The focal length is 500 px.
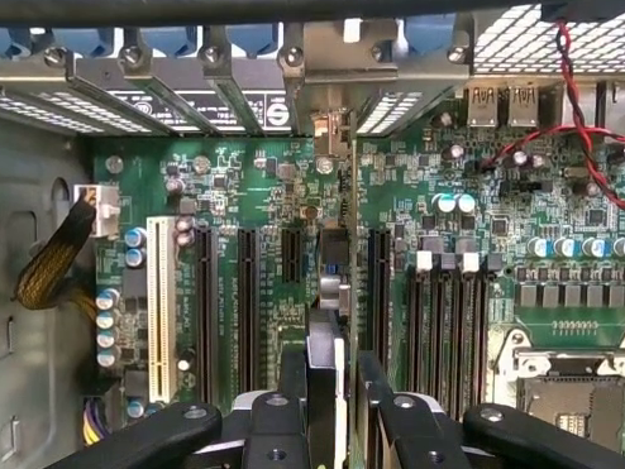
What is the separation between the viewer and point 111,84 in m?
0.140

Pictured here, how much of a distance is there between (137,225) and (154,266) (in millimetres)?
24

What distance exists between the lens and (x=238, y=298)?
0.775ft

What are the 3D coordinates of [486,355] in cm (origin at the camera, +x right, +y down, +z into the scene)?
(8.2, 5.7, 23.7)

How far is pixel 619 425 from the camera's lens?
243 millimetres

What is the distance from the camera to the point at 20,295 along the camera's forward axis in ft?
0.556

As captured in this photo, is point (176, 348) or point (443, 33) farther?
point (176, 348)

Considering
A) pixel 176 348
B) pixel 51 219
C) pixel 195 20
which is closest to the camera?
pixel 195 20

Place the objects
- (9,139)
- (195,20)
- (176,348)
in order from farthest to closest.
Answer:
1. (176,348)
2. (9,139)
3. (195,20)

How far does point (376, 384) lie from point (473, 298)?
0.125 m

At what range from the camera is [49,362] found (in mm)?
209

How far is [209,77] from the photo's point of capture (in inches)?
4.96

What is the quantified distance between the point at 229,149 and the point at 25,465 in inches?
6.21

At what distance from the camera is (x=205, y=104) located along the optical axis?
6.55 inches

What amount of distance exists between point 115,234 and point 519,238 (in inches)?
7.50

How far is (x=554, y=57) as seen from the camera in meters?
0.174

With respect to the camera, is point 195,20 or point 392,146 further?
point 392,146

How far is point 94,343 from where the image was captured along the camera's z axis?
9.57 inches

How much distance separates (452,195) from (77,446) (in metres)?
0.213

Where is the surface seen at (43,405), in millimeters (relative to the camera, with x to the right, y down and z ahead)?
(-113, 72, 204)

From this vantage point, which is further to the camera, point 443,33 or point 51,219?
point 51,219

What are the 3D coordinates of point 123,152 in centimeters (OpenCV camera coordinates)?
(-9.0, -3.9, 23.3)

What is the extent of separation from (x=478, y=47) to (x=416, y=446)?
0.432ft
